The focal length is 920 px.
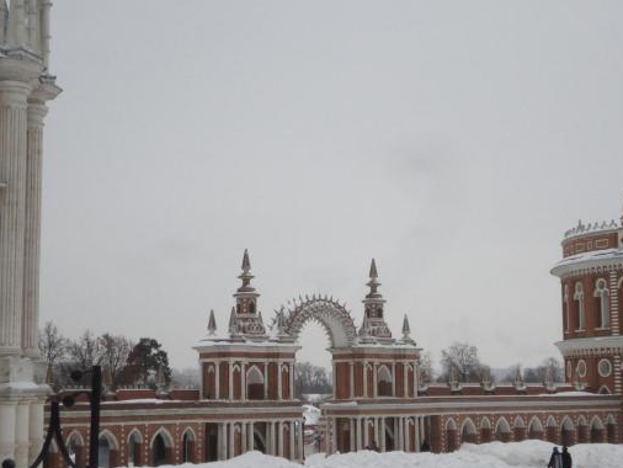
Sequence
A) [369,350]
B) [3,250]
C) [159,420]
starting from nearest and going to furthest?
[3,250] < [159,420] < [369,350]

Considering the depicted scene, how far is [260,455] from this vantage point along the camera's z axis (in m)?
32.4

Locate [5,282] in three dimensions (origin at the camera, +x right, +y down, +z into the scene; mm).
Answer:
(-7092, 1129, 21533)

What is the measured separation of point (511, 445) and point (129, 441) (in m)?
16.5

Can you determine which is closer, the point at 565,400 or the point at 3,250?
the point at 3,250

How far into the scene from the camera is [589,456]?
1515 inches

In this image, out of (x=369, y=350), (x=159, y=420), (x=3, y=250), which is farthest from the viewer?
(x=369, y=350)

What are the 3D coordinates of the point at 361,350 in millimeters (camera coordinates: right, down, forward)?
(2487, 5801, 45939)

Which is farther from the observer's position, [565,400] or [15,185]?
[565,400]

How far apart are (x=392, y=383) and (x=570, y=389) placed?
10.8m

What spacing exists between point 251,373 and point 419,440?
977 cm

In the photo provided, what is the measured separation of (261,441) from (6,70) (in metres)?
25.1

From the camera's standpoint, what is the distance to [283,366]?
143 feet

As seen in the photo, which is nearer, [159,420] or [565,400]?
[159,420]

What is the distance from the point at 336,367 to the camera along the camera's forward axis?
46508 millimetres

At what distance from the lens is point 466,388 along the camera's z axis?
160ft

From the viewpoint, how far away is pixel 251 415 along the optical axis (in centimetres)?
4137

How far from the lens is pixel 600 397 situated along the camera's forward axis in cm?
4852

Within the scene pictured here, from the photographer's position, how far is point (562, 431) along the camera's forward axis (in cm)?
4812

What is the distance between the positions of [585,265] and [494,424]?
10.2m

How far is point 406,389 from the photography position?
154ft

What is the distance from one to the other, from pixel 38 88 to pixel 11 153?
2.34 meters

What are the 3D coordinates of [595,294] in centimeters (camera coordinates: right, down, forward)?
(1548, 332, 5010)
